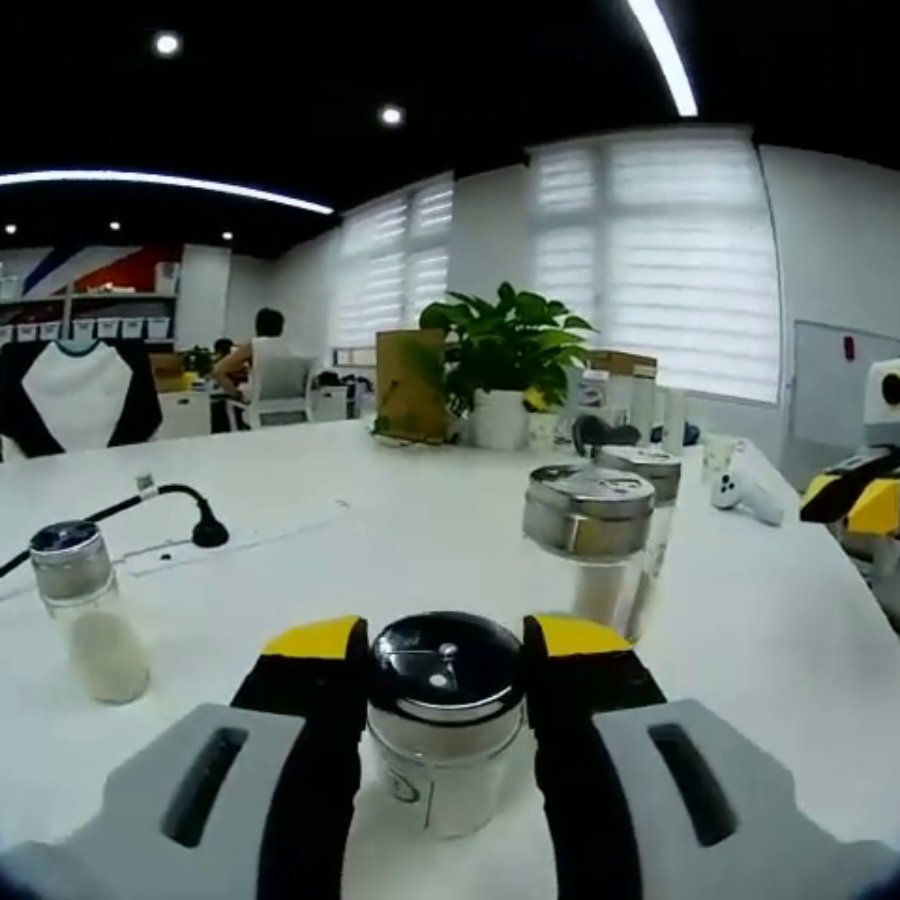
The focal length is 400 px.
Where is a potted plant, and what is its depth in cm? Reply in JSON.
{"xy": [514, 345], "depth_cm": 78.4}
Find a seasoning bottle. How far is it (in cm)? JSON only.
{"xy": [443, 717], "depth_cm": 7.6}
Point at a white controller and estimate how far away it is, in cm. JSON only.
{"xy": [734, 492], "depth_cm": 46.4}
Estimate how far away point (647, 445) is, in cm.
95.4
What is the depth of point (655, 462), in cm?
19.4
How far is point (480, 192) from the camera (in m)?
2.630
